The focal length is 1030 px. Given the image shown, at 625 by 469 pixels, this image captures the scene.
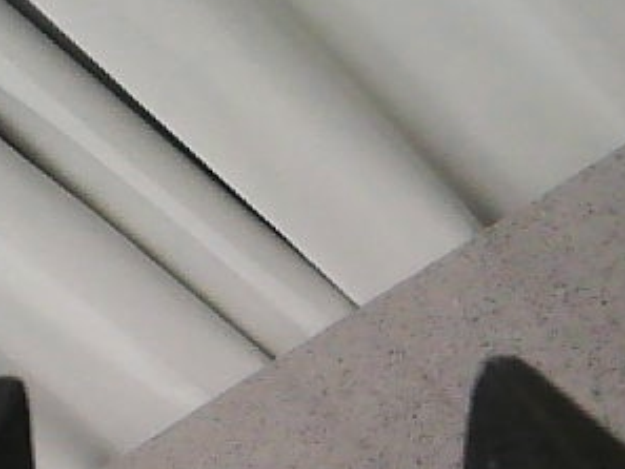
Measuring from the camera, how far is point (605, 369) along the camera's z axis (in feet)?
1.514

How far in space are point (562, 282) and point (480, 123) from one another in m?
0.118

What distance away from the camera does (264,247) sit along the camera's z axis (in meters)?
0.641

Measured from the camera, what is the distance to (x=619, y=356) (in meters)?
0.460

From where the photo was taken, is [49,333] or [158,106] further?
[49,333]

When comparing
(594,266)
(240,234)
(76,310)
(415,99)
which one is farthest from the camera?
(76,310)

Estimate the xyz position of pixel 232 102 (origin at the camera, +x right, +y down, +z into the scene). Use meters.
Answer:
(-0.045, -0.075, 0.575)

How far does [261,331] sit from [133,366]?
0.318 ft

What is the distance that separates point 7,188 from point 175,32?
0.165 meters

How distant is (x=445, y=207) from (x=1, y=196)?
0.275 metres

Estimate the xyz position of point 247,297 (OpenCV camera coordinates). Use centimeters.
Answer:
(-4.2, 4.1, 67.0)

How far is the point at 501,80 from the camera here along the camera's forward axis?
577 millimetres

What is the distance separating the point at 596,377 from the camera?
461 mm

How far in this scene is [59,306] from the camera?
2.262ft

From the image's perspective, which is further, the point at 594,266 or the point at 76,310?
the point at 76,310

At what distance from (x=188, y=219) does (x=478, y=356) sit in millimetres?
202

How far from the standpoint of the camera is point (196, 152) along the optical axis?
59.8cm

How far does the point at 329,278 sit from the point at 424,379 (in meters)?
0.124

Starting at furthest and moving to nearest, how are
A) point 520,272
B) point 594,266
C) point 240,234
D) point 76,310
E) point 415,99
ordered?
point 76,310
point 240,234
point 415,99
point 520,272
point 594,266

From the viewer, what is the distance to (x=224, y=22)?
0.555 meters

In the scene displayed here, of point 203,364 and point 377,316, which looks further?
point 203,364

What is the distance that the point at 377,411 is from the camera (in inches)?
22.06

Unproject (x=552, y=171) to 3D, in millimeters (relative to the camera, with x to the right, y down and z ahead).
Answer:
(137, -37, 598)
